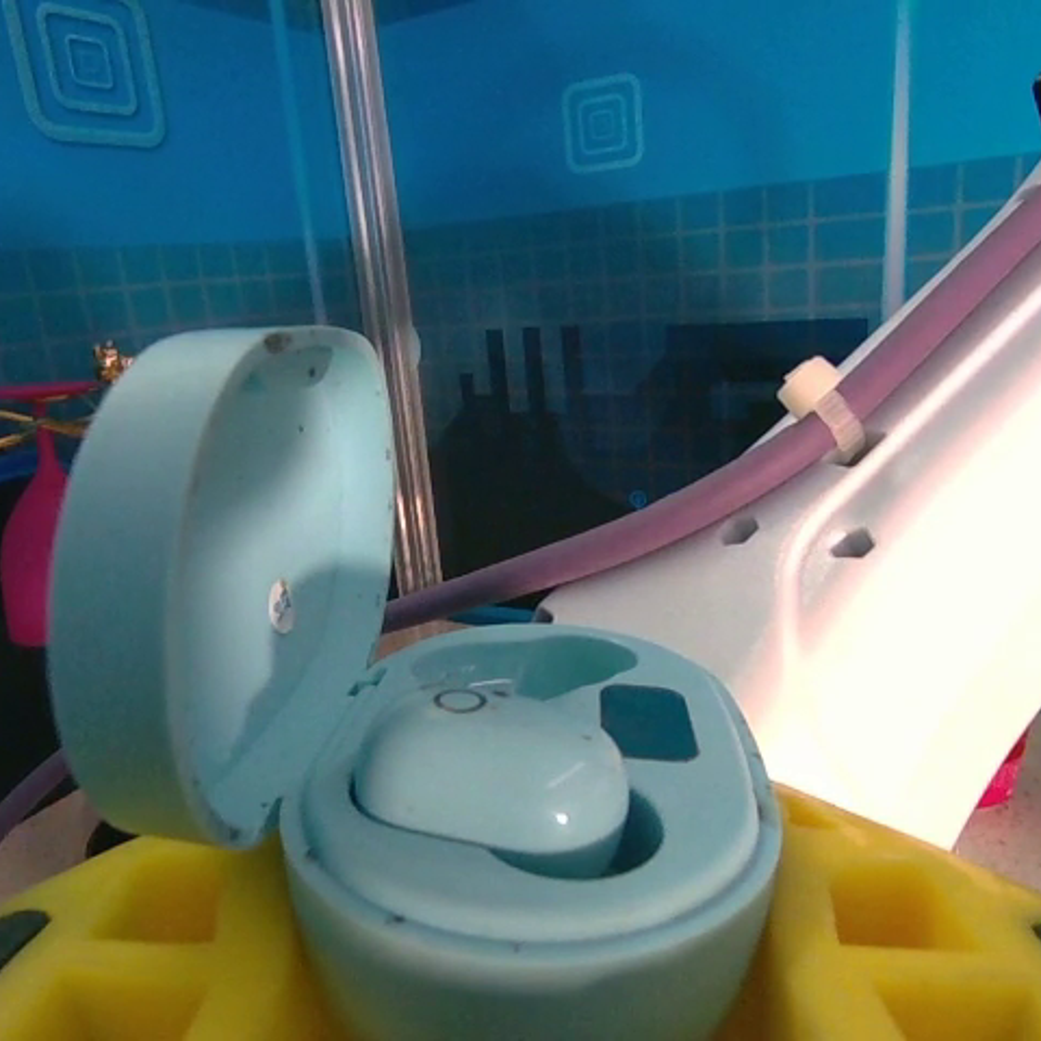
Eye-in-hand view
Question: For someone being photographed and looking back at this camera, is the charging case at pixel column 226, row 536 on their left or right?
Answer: right

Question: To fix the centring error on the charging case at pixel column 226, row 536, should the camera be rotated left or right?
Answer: left

